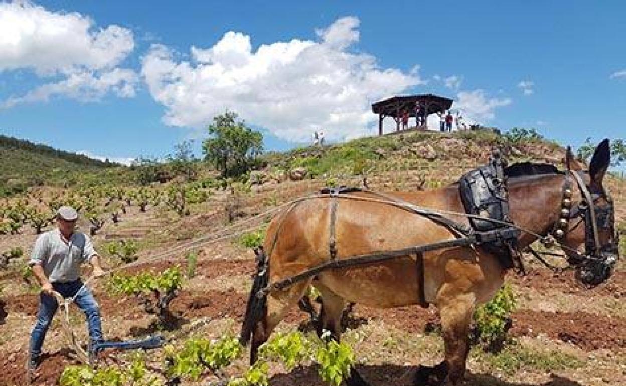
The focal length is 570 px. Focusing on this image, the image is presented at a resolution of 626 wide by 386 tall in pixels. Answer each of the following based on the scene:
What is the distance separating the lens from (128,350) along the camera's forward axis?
7.23 metres

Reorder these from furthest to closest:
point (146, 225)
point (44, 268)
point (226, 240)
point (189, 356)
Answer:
point (146, 225) → point (226, 240) → point (44, 268) → point (189, 356)

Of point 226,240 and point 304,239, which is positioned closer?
point 304,239

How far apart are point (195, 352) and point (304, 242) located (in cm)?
142

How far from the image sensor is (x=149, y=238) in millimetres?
20375

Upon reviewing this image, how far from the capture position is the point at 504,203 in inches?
188

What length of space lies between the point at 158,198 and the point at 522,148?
2282 cm

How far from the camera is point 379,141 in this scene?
126ft

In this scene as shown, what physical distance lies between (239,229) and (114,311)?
389cm

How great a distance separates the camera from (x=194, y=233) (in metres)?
19.6

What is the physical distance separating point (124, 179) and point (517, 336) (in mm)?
46447

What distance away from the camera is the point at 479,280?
15.5ft

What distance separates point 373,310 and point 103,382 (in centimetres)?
491

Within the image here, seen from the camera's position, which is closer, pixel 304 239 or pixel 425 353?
pixel 304 239

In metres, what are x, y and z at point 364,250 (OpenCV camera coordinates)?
(0.46, 0.51, 5.02)

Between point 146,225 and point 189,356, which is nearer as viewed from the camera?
point 189,356

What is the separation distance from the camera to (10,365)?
7.37 metres

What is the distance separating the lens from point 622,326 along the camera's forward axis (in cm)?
770

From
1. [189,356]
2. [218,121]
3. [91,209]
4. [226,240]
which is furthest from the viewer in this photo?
[218,121]

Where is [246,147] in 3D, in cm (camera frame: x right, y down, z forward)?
(-471, -322, 4009)

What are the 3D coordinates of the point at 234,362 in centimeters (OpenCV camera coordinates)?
(-92, 199, 665)

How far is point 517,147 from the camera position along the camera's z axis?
35.8 meters

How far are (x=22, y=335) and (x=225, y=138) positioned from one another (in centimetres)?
3134
